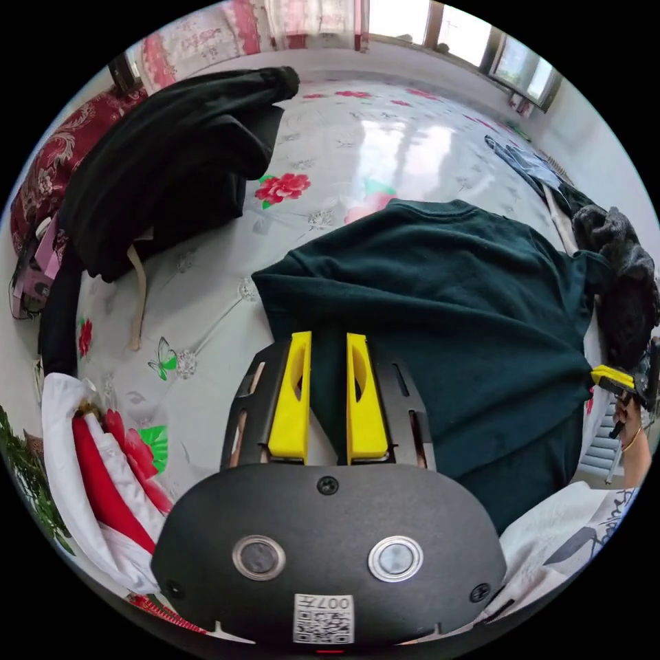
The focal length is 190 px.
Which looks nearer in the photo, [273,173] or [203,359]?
[203,359]

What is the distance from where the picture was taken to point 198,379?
7.57 inches

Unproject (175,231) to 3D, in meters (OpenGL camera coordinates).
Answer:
(-0.229, 0.152, -0.202)

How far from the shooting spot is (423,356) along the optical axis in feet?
0.607

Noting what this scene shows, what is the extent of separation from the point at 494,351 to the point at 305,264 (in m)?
0.237

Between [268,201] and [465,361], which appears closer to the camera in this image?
[465,361]

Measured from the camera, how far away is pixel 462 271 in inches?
8.18

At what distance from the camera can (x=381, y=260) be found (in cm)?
21.1

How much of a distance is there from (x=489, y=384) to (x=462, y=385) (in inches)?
1.42

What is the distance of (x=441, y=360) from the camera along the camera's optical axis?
182 millimetres

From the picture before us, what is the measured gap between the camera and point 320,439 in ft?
0.596

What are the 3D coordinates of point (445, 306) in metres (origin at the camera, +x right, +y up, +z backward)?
(0.119, 0.031, -0.183)

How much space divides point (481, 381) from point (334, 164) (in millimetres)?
399

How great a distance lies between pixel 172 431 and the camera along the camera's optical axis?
0.584 ft

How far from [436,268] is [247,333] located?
23.7 cm

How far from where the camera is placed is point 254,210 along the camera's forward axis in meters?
0.241
